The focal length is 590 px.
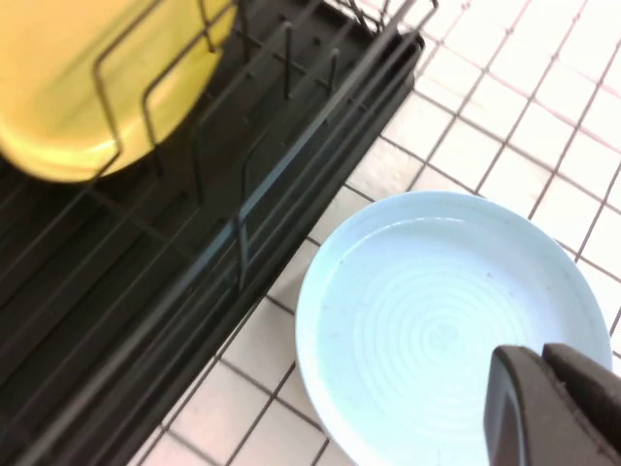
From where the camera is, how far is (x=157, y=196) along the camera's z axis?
0.381m

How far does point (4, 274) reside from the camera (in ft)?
1.133

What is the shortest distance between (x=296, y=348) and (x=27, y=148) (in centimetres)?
18.1

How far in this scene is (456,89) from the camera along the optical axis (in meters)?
0.466

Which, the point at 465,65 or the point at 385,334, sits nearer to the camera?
the point at 385,334

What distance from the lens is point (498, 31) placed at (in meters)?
0.499

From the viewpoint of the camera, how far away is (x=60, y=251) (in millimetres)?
358

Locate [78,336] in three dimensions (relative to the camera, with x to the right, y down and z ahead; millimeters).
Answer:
(-134, 56, 339)

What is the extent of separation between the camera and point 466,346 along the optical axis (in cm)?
37.0

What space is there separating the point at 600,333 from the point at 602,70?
255mm

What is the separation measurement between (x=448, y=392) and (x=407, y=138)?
0.613 ft

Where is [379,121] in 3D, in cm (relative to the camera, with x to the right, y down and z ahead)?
(4.9, -8.6, 43.3)

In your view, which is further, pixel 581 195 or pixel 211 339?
pixel 581 195

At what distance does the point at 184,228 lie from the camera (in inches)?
14.76

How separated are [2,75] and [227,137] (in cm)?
15.5

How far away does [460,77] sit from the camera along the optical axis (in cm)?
47.2

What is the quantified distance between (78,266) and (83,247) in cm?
1.4

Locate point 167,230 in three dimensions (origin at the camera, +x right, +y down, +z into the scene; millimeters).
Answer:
(-92, -5, 373)

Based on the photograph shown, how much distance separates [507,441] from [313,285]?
0.262 metres

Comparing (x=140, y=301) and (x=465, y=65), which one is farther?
(x=465, y=65)

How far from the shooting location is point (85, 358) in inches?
13.18
